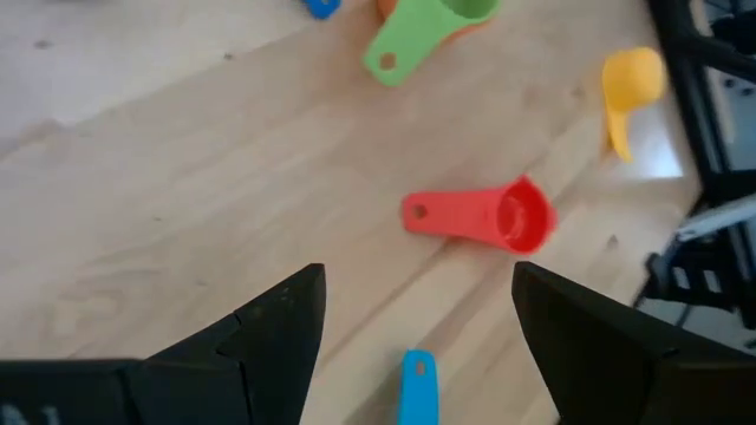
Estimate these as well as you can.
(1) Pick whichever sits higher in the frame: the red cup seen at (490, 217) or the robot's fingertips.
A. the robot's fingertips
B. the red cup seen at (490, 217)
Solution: B
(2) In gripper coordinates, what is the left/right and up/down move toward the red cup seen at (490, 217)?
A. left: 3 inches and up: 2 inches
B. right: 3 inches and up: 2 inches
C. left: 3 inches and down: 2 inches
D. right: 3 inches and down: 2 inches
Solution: D
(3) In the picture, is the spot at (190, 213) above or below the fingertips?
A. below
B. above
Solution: B
